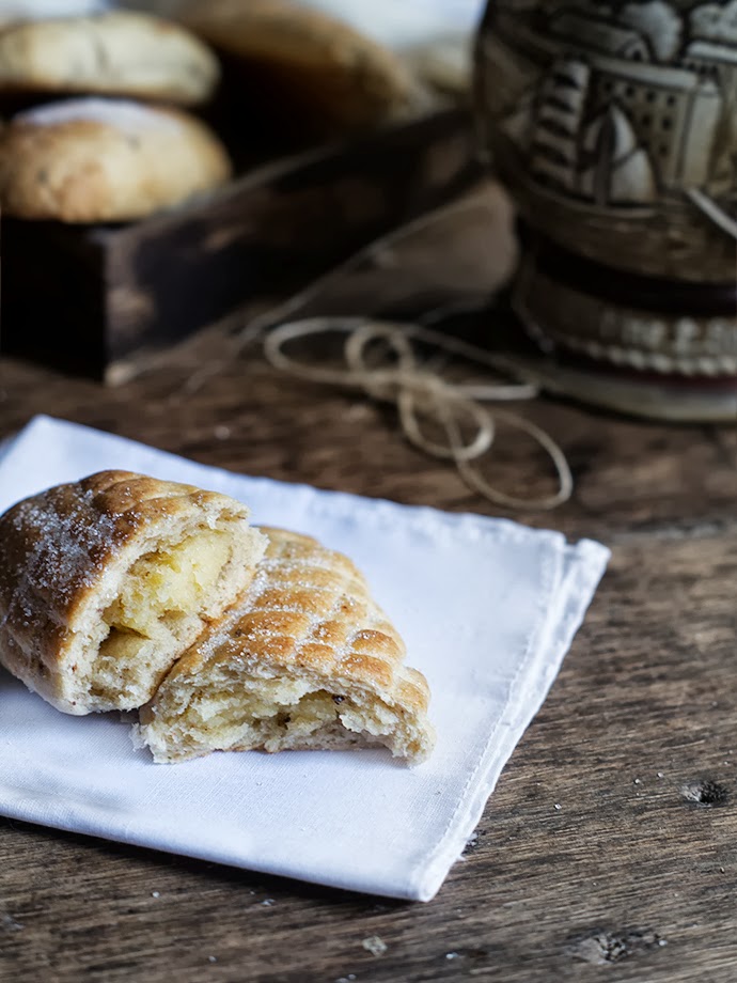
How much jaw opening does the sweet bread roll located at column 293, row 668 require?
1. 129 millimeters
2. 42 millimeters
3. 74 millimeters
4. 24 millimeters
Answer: 3
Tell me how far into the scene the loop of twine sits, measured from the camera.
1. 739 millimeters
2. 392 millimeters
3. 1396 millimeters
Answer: 1
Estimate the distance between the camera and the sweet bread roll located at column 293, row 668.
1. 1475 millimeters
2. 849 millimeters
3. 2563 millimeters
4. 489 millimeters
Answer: 4
